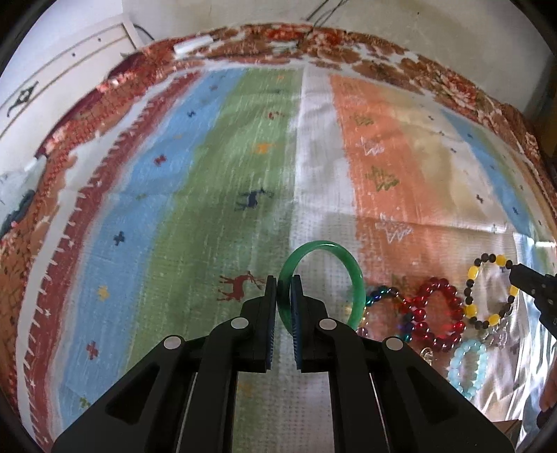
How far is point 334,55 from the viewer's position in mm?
494

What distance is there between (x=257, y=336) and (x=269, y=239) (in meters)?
0.11

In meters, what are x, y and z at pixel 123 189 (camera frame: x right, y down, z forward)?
(-0.193, -0.047, 0.214)

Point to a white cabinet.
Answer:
[61, 69]

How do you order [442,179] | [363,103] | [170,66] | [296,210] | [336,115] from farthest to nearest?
[170,66], [363,103], [336,115], [442,179], [296,210]

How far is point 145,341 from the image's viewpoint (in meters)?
0.13

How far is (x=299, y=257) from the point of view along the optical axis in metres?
0.13

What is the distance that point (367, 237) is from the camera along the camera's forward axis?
192mm

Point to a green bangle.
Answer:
(356, 280)

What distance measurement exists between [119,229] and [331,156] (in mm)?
258

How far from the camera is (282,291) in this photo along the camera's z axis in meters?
0.12

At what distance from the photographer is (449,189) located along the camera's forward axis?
23.2 cm

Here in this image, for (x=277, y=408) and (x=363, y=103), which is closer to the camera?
(x=277, y=408)

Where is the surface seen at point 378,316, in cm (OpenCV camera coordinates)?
(8.2, 7.3, 15.3)

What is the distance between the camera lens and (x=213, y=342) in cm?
6.7

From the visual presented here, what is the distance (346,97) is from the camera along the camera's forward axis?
0.34m

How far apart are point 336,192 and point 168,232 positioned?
173mm

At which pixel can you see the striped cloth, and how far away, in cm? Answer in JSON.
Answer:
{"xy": [195, 223], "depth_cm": 19.1}

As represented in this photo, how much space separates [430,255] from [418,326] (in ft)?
0.26

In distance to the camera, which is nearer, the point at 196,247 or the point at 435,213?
the point at 196,247
